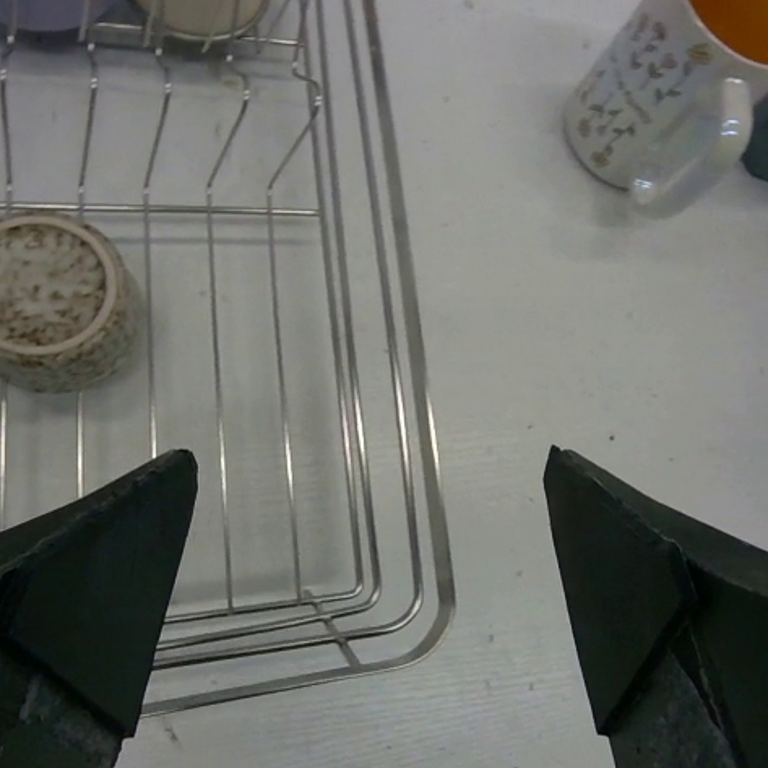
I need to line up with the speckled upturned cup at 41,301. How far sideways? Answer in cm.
13.2 cm to the left
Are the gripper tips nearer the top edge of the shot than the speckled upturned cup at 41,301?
no
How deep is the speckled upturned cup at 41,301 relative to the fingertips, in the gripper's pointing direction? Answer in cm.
11.1 cm
